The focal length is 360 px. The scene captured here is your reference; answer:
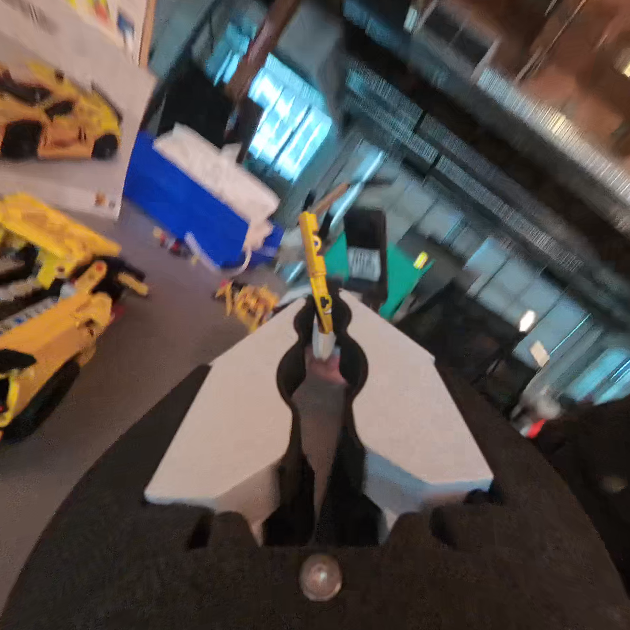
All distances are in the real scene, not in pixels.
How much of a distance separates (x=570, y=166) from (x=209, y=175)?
12.467ft

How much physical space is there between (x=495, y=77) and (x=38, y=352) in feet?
13.118

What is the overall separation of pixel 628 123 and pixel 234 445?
489.2 centimetres

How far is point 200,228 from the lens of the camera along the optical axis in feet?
2.009

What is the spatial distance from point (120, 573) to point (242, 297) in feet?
1.696

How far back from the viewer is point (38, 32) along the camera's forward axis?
34.2 cm

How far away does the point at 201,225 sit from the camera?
2.002ft

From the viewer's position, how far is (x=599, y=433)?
0.322 metres

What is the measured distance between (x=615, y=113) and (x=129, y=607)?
490.1 centimetres

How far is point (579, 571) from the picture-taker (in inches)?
2.00

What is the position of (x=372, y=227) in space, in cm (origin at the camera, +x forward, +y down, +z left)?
(37.5, -8.9, -6.1)

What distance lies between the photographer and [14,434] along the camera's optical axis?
16.8 centimetres

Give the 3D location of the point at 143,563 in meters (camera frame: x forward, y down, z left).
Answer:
(0.054, 0.038, 0.026)

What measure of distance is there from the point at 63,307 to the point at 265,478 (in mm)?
188

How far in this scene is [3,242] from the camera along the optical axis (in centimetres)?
21.8

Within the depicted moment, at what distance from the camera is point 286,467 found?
6.9cm

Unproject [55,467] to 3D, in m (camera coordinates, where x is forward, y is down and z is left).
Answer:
(0.180, 0.077, 0.130)

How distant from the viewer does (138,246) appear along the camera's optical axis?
487 millimetres
